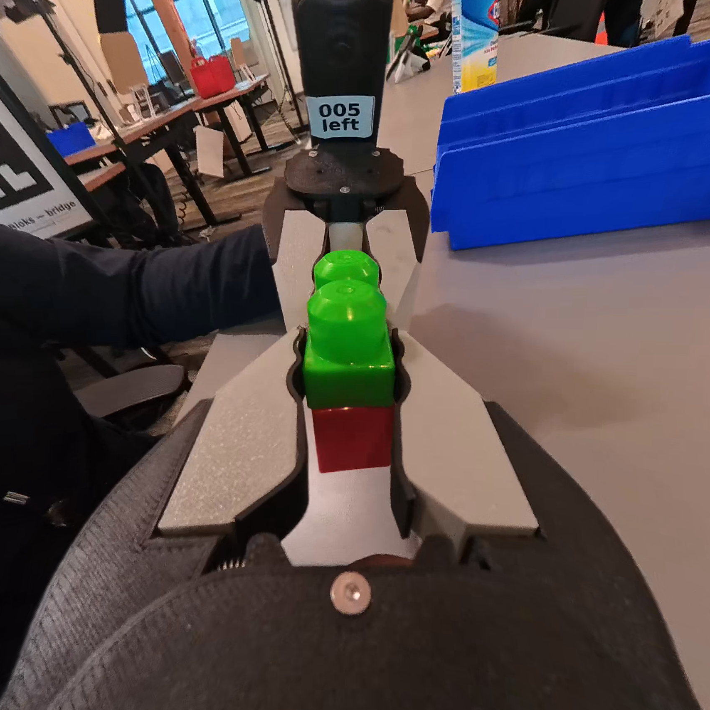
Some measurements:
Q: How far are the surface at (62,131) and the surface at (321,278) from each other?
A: About 2388 mm apart.
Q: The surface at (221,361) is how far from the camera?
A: Depth: 336 mm.
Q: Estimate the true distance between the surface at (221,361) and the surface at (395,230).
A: I'd say 229 mm.
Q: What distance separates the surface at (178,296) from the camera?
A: About 360 mm from the camera.
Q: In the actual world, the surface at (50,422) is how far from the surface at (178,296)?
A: Best guess: 176 mm.
